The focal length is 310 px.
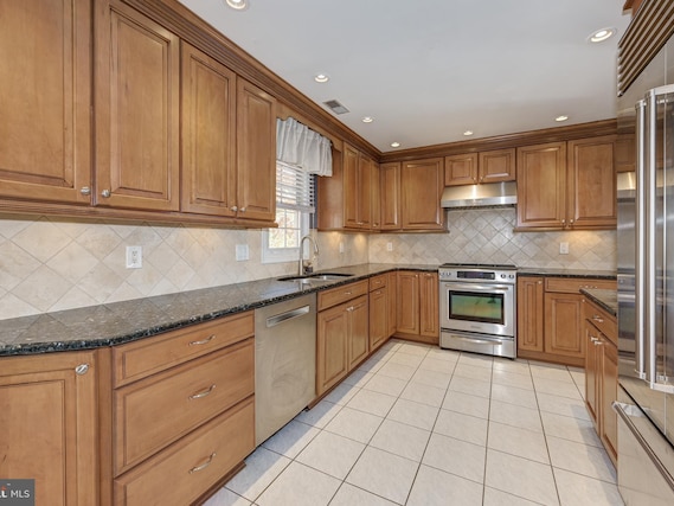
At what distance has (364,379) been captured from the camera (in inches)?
115

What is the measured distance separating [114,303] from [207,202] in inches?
29.0

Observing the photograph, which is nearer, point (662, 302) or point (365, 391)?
point (662, 302)

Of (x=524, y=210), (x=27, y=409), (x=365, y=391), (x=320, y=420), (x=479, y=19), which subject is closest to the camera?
(x=27, y=409)

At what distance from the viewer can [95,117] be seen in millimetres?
1306

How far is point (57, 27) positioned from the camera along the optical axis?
1192mm

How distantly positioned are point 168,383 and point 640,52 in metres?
2.27

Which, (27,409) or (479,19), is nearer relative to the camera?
(27,409)

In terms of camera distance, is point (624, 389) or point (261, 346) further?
point (261, 346)

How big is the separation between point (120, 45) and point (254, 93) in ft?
2.89

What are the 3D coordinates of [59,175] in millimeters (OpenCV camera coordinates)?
(-1088, -301, 1211)

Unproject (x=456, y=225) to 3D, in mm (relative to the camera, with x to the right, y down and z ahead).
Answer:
(1578, -359, 4186)

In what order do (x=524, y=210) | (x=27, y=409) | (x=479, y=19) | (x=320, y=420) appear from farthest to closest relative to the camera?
(x=524, y=210)
(x=320, y=420)
(x=479, y=19)
(x=27, y=409)

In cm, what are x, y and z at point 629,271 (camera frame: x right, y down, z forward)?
(117, 8, 128)

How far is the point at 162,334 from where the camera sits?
1275 mm

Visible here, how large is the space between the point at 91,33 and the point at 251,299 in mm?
1400

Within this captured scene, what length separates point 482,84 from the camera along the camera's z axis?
2.44 m

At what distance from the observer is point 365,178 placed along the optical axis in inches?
155

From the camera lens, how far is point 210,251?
221 cm

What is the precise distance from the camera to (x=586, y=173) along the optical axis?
11.1 feet

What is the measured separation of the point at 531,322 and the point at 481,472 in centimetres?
213

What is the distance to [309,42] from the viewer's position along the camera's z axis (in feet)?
6.22

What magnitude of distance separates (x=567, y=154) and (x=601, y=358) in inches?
99.2
